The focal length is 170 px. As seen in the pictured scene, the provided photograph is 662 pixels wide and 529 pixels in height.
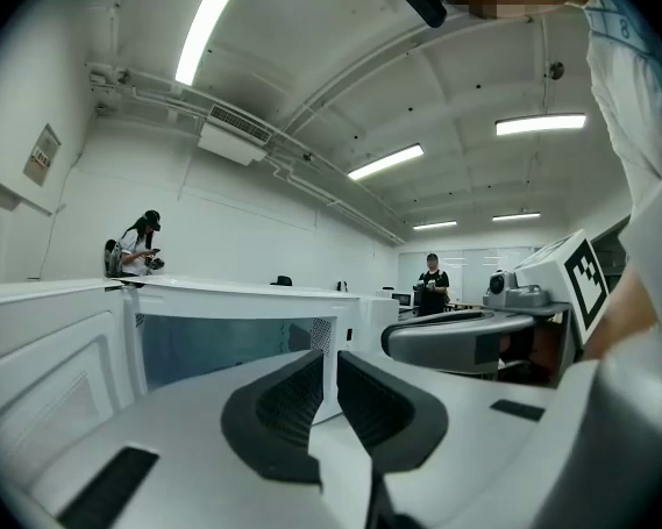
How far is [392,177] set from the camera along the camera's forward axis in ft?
12.593

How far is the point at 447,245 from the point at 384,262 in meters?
2.074

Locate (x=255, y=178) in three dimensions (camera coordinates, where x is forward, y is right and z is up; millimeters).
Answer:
(2861, -1367, 1572)

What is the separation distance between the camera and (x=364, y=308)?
0.989 feet

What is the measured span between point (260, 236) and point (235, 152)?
1427 millimetres

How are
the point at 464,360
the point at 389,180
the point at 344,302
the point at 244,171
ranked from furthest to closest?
the point at 389,180 → the point at 244,171 → the point at 344,302 → the point at 464,360

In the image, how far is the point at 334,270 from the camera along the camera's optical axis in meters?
4.149

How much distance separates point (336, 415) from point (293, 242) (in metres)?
3.306

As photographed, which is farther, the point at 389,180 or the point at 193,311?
the point at 389,180

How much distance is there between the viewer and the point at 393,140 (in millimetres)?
2694

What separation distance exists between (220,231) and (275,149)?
1594 millimetres

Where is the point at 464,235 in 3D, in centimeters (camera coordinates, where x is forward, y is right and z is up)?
(452.6, 402.9, 89.2)

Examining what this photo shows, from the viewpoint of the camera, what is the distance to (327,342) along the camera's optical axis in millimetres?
302

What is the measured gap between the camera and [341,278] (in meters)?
4.288

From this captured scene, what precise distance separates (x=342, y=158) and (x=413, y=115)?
1.622 metres

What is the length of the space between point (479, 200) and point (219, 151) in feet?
19.027

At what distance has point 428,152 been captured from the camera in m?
2.853

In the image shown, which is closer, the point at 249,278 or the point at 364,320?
the point at 364,320

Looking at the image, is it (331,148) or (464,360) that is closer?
(464,360)

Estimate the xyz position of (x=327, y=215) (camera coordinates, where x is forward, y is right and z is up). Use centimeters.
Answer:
(407.3, -8.2, 116.3)

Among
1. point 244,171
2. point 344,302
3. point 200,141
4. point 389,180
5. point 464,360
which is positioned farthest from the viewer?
point 389,180

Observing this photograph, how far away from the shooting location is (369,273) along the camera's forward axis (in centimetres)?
509.6

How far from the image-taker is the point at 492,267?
3846 millimetres
